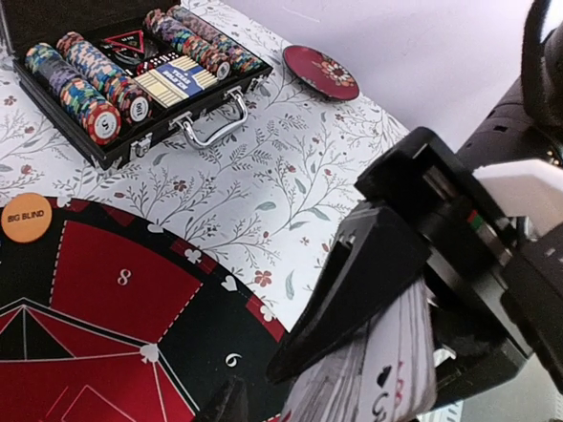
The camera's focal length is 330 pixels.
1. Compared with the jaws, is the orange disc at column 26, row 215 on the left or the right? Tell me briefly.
Left.
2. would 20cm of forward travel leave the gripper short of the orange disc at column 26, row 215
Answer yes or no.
No
